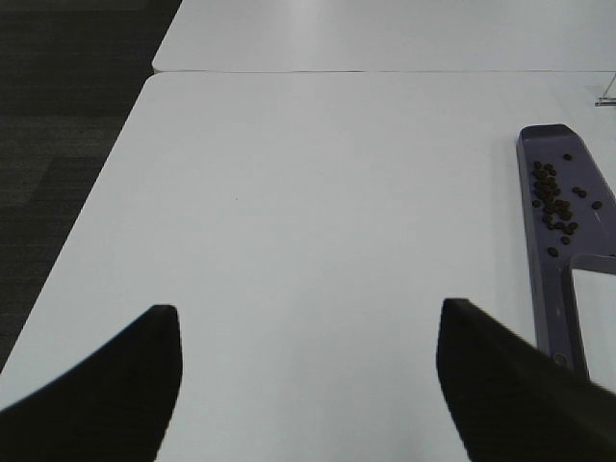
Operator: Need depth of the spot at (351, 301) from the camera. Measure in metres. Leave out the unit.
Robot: 0.410
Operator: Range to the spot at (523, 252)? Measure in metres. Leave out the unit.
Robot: 0.443
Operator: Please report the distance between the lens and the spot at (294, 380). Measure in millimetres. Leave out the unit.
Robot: 364
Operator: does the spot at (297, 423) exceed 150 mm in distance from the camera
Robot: yes
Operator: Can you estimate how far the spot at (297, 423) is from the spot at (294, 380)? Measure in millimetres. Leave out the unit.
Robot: 32
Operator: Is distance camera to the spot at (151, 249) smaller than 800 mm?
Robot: yes
